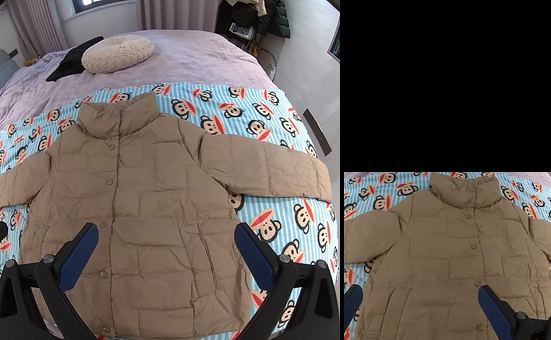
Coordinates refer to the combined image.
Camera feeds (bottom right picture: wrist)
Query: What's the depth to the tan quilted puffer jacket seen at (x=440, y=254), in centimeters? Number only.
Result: 35.2
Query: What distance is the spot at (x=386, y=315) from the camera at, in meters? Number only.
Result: 0.267
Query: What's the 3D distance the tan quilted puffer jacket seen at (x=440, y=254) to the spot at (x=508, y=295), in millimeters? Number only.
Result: 205
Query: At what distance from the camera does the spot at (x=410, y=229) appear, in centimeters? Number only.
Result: 37.3
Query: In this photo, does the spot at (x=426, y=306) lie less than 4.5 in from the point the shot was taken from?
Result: no
